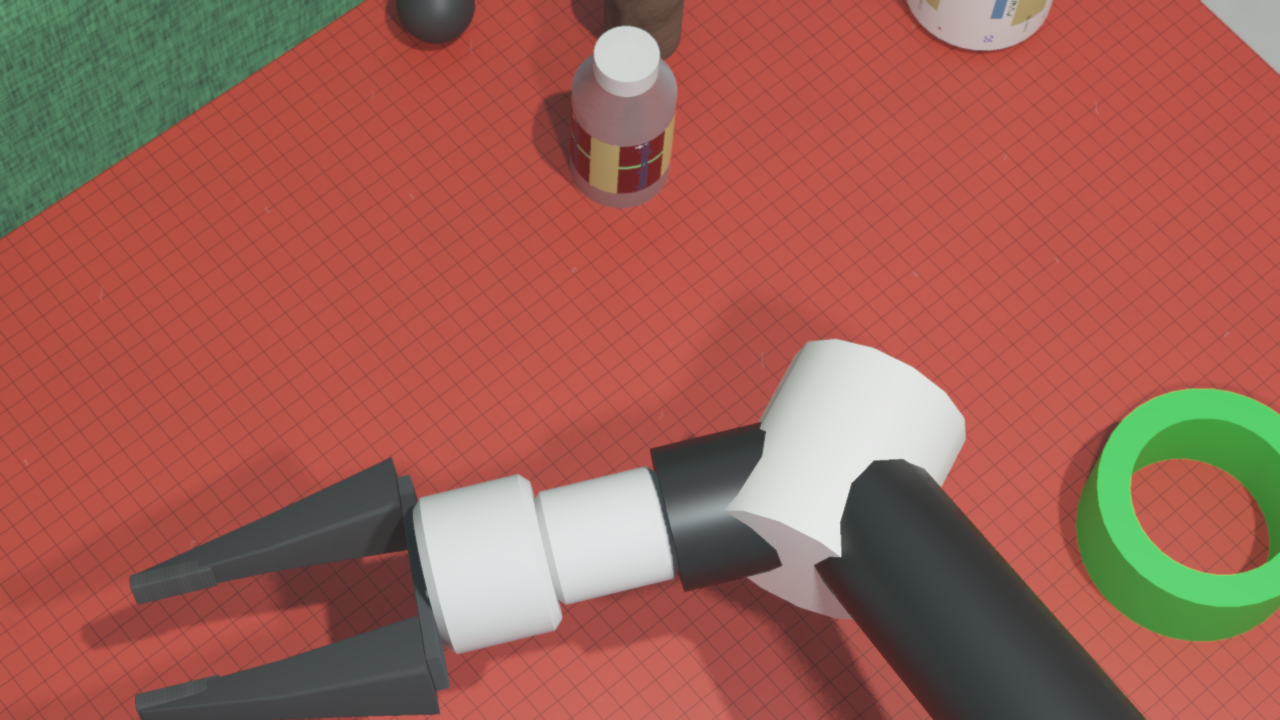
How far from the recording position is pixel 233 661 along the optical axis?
3.614ft

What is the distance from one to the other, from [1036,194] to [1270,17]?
106.3 cm

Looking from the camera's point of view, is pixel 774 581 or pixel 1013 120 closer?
pixel 774 581

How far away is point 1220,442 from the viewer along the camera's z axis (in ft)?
3.737

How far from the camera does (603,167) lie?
3.852ft

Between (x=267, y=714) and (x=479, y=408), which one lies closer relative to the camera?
(x=267, y=714)

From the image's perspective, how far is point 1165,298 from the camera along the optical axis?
1.198 m

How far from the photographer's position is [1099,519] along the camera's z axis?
110.1 centimetres

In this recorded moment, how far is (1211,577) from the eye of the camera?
3.563 ft

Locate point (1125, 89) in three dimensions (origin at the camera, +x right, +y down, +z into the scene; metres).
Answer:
(0.247, -0.138, 1.248)

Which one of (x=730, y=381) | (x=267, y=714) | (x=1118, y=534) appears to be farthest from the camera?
(x=730, y=381)

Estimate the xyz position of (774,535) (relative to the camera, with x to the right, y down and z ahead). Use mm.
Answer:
(52, 68, 956)

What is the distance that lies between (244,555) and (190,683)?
0.065 meters

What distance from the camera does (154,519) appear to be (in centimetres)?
112.9

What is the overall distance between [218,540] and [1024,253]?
0.431m

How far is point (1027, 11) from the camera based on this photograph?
122.4cm

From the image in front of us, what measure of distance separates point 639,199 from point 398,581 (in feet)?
0.743
